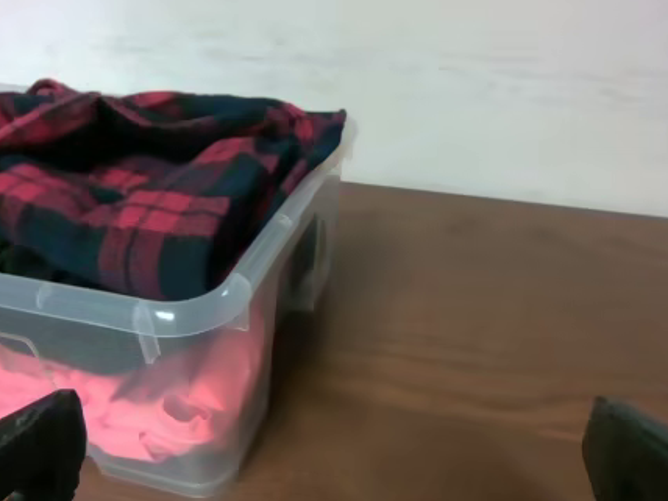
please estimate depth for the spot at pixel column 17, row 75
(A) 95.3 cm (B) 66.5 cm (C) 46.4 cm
B
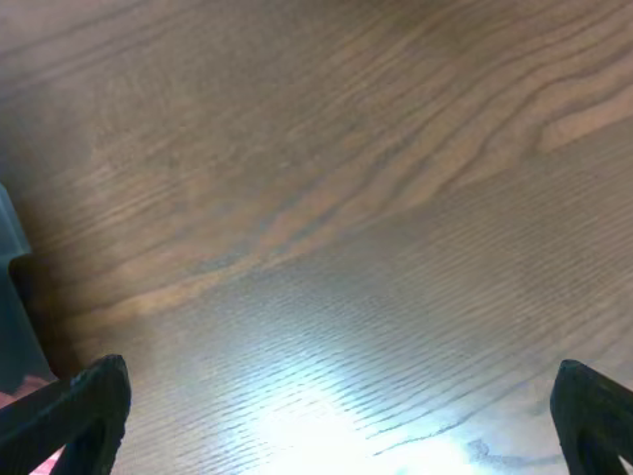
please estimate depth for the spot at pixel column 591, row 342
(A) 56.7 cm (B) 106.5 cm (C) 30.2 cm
C
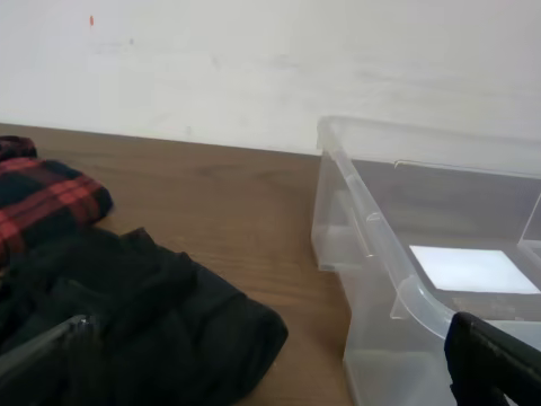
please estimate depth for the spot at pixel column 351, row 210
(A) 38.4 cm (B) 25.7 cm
B
